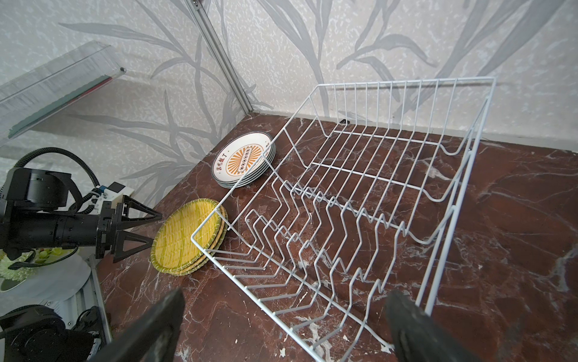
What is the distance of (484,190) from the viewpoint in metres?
0.34

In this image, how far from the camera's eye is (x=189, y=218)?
0.53 meters

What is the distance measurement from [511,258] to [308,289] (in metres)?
0.28

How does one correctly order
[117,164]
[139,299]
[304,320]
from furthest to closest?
[117,164], [139,299], [304,320]

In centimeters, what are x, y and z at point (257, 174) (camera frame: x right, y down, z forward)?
(-6.6, -2.0, 54.3)

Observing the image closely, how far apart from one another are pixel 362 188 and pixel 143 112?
0.69m

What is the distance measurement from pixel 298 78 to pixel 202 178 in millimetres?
430

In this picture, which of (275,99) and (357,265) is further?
(275,99)

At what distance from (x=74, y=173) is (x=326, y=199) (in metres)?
0.71

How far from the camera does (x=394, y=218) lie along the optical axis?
0.36m

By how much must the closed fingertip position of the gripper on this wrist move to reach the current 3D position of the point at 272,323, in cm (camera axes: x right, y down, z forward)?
(-1.6, 16.4, 23.7)

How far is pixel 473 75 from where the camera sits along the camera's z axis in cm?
37.1

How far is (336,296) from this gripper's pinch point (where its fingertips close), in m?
0.27

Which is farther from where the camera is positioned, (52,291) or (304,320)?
(52,291)

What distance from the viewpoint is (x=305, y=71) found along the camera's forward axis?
59.2 centimetres

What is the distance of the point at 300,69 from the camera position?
0.60 meters

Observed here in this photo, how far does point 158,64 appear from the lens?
2.122 ft

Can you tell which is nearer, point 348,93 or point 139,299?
point 139,299

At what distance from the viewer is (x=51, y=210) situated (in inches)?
13.64

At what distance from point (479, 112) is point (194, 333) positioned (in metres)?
0.59

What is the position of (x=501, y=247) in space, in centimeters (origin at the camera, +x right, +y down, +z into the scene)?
(30.7, 8.4, 28.4)

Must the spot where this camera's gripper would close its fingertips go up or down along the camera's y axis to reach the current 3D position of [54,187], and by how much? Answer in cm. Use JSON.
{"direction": "up", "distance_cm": 4.2}

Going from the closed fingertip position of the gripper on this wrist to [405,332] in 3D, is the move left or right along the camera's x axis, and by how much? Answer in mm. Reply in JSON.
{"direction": "right", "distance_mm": 48}

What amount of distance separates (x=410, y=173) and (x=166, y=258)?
0.55 metres

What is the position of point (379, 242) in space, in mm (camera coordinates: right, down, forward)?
(165, 96, 347)

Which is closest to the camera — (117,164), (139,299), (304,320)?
(304,320)

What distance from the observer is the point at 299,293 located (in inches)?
13.54
